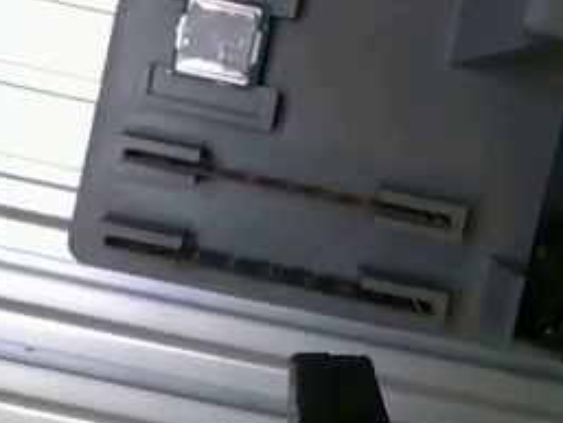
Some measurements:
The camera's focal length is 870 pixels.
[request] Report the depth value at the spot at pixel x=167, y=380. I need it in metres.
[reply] 0.386 metres.
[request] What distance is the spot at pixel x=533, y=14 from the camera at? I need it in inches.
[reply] 9.1 inches.
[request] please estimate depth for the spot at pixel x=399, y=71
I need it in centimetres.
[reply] 36.3 centimetres.
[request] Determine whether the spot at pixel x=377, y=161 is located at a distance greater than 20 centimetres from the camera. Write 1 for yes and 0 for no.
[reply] 1
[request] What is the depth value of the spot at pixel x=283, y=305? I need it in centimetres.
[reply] 38.1 centimetres.
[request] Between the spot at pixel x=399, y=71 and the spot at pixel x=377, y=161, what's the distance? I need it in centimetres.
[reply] 3.9 centimetres.
